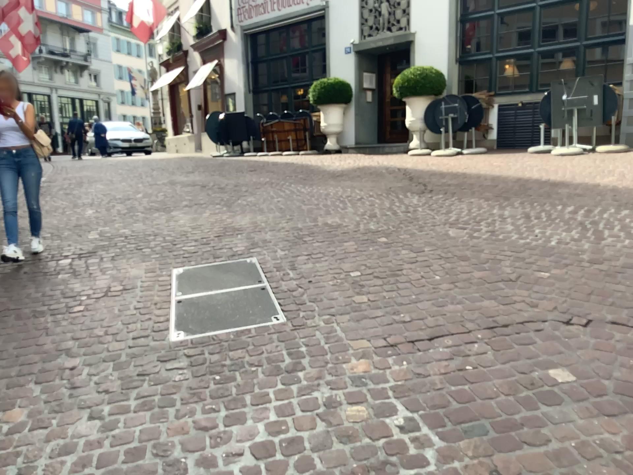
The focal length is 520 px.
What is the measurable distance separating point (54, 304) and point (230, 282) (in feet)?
3.83

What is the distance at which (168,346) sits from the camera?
2.82 meters

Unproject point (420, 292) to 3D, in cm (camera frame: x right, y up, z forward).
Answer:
(69, -34, 333)

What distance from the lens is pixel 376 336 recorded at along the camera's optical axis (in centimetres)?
278

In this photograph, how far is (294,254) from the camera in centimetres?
430

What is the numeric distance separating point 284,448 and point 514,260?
248 centimetres

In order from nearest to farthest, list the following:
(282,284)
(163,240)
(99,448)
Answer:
(99,448)
(282,284)
(163,240)

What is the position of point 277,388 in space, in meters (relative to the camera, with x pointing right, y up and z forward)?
(-0.15, -0.68, 2.36)

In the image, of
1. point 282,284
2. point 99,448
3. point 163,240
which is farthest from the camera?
point 163,240

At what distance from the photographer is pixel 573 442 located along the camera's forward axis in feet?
6.24

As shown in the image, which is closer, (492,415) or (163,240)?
(492,415)

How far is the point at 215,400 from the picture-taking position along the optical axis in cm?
229

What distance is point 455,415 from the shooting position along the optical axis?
2092 millimetres

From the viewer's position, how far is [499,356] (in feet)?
8.21

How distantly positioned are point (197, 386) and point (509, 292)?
1.96 meters

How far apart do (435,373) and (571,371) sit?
1.97 feet

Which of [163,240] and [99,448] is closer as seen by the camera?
[99,448]

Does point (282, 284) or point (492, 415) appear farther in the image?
point (282, 284)

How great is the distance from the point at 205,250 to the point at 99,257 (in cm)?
90

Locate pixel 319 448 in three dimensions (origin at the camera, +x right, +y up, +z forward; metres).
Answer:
(0.03, -0.78, 1.96)

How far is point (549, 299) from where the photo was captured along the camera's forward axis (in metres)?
3.09

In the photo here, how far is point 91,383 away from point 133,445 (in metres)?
0.60

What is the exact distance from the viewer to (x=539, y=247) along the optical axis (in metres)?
3.99
